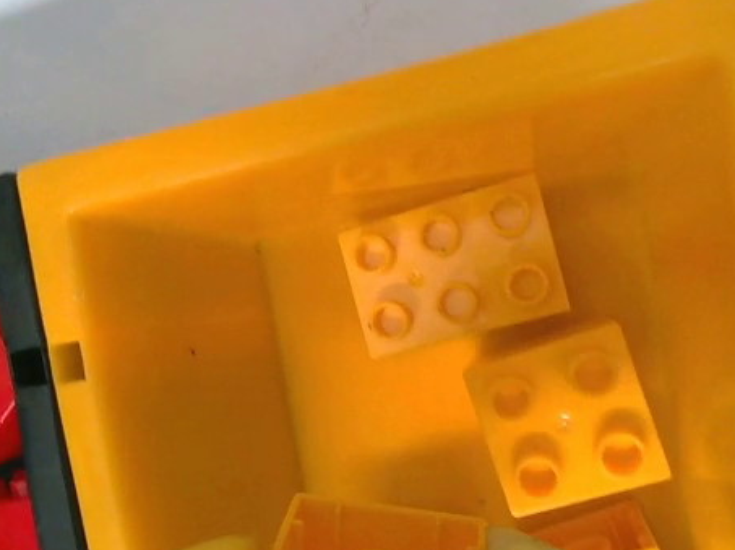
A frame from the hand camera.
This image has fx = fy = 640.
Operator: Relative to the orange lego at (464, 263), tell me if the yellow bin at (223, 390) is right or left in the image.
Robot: left
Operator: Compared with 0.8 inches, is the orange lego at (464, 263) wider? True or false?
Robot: True.
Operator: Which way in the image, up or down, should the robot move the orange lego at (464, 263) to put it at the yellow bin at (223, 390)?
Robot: down
